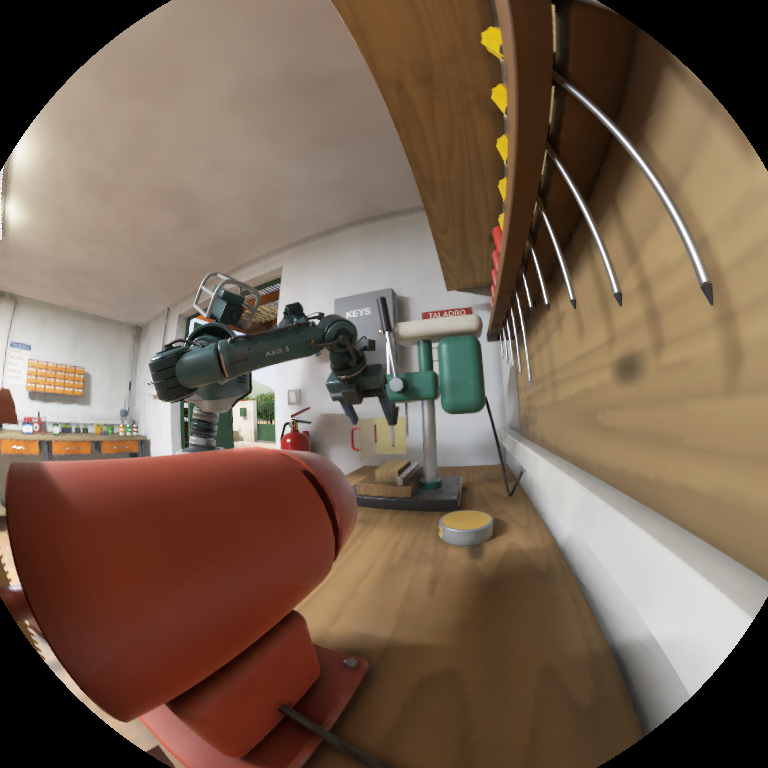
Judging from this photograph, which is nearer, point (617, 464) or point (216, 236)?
point (617, 464)

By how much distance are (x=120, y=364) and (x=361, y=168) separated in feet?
10.981

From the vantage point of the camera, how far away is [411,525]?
18.98 inches

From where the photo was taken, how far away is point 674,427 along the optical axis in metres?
0.091

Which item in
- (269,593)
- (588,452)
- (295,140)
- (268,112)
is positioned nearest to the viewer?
(269,593)

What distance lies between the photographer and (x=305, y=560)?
0.120 meters

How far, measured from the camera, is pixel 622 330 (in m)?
0.152

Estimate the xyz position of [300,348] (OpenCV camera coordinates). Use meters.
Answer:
(-0.135, -0.058, 0.412)

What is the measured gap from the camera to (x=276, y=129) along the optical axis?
2.121 ft

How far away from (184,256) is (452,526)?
2.147 m

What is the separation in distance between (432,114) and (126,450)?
322.3cm

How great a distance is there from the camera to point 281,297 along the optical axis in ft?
4.892

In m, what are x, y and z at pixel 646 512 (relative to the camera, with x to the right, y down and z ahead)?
(0.183, 0.089, 0.102)

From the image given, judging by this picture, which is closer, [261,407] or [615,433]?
[615,433]

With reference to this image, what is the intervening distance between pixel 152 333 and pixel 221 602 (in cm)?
340.5

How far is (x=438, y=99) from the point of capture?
0.801 ft

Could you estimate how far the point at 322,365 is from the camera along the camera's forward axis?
134.3cm

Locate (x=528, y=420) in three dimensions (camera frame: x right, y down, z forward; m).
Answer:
(0.336, 0.085, 0.549)

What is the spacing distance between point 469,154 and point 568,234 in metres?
0.336

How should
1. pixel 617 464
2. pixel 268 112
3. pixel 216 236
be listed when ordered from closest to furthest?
pixel 617 464
pixel 268 112
pixel 216 236

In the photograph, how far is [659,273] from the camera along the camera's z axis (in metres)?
0.090

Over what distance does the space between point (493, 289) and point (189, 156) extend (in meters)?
1.371

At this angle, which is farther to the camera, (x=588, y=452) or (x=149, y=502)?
(x=588, y=452)
